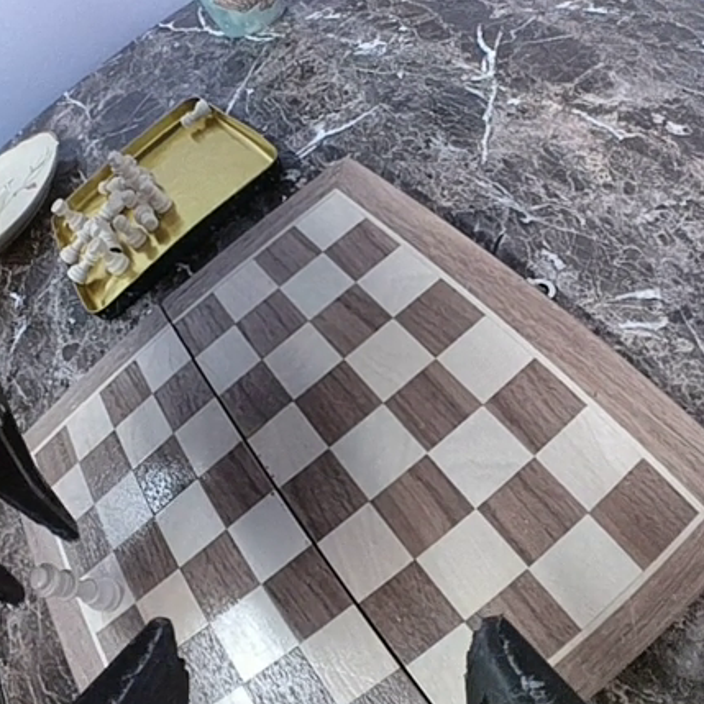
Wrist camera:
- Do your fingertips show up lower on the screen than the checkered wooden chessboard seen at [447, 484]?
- Yes.
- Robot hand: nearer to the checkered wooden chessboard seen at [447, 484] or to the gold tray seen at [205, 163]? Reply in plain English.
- Of the checkered wooden chessboard seen at [447, 484] and the gold tray, the one with less distance to the fingertips is the checkered wooden chessboard.
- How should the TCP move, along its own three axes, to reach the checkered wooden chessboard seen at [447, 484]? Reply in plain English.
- Measured from the fingertips in gripper coordinates, the checkered wooden chessboard seen at [447, 484] lies 4.7 cm right, 4.6 cm down and 10.8 cm forward.
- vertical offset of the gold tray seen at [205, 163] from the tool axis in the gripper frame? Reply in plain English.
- The TCP, moving up or down in the gripper's own frame to center on the gold tray seen at [205, 163], needs to go 4.9 cm up.
